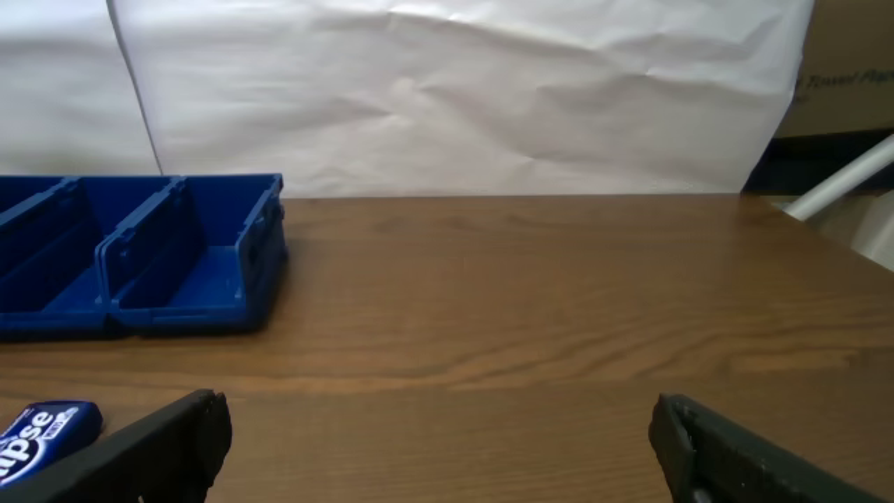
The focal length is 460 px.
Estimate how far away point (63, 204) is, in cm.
41.5
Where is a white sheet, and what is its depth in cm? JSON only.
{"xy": [461, 97], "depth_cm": 55.5}
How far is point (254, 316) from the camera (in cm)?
36.8
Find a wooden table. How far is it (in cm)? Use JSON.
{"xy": [560, 292], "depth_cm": 43.8}
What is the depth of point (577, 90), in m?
0.56
